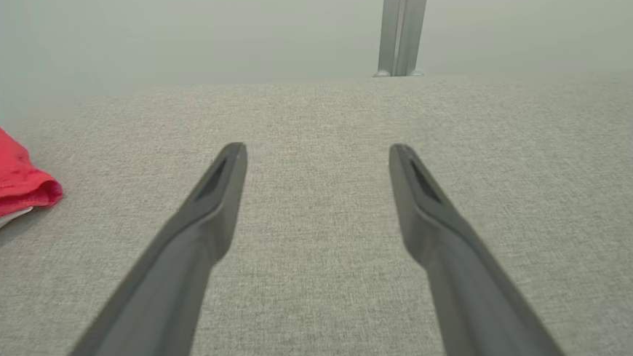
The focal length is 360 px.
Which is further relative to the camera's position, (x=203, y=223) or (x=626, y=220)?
(x=626, y=220)

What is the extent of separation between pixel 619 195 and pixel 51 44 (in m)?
0.864

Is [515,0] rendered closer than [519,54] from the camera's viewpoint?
Yes

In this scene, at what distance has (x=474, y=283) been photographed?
69 mm

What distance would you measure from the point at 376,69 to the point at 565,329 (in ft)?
2.003

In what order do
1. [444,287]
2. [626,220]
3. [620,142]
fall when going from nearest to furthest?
1. [444,287]
2. [626,220]
3. [620,142]

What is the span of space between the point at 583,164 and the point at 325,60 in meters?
0.518

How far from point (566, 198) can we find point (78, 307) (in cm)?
31.1

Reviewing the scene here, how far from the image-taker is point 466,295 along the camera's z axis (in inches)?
2.70

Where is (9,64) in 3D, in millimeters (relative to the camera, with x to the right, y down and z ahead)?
(-614, -224, 654)

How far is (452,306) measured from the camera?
0.232ft

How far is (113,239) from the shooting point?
0.228 metres

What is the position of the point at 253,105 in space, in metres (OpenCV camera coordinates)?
(-0.065, -0.075, 0.360)

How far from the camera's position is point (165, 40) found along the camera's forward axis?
0.648 metres

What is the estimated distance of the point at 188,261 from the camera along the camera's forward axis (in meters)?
0.071

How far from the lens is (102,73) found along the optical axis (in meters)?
0.683

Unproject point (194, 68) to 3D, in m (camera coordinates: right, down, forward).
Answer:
(-0.246, -0.221, 0.690)

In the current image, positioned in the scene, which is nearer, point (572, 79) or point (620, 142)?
point (620, 142)

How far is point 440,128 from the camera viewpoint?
31.4cm

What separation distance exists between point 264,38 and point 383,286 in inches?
22.85

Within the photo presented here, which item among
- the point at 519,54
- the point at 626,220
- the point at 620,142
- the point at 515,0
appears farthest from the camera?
the point at 519,54

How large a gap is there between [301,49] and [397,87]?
1.149ft

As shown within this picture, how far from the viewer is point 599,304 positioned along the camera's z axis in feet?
0.634
